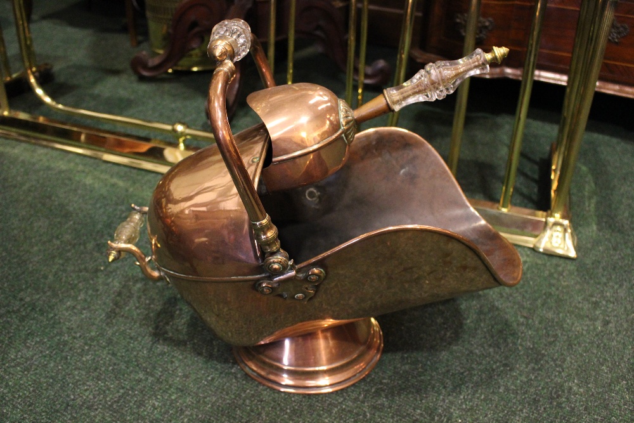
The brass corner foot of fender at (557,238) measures 62 mm across.
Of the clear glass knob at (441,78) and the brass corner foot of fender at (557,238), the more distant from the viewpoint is the brass corner foot of fender.
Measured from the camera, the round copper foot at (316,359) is 1126 mm away.
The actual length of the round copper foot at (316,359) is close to 175 mm.
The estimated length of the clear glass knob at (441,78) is 137 mm.
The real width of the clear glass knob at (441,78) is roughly 35 mm.
